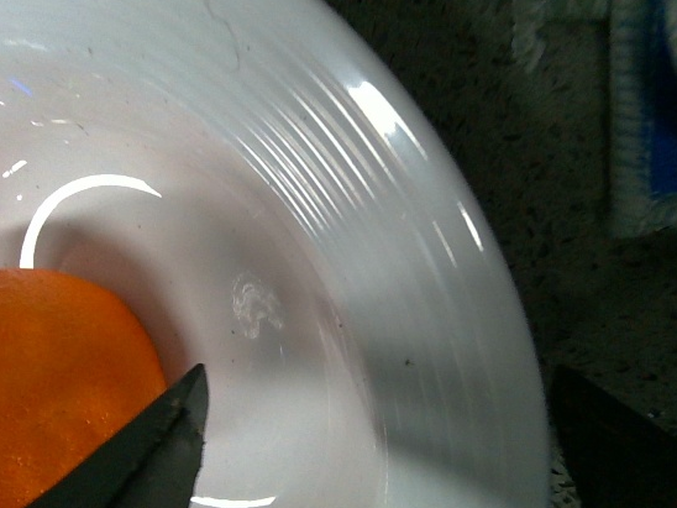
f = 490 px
camera proximity the surface at (666, 226) vs the surface at (143, 173) = The surface at (666, 226)
the surface at (612, 36) z distance from camera = 8cm
the surface at (615, 15) depth (from camera) = 8cm
measured distance the surface at (612, 36) to the surface at (158, 76) = 8cm
viewer distance to the surface at (158, 76) = 8cm
estimated 3D distance, the surface at (325, 351) to the surface at (143, 173) = 6cm
camera range to the surface at (656, 394) = 10cm
